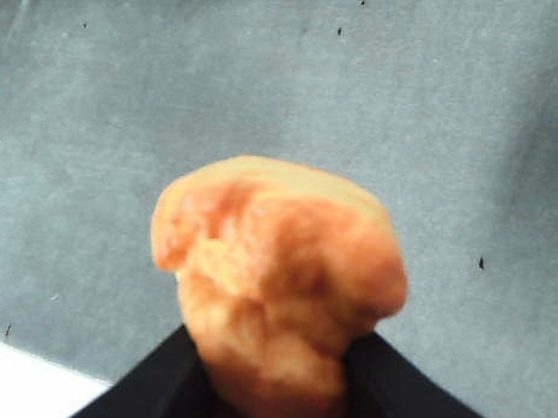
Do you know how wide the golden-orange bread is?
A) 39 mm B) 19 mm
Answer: A)
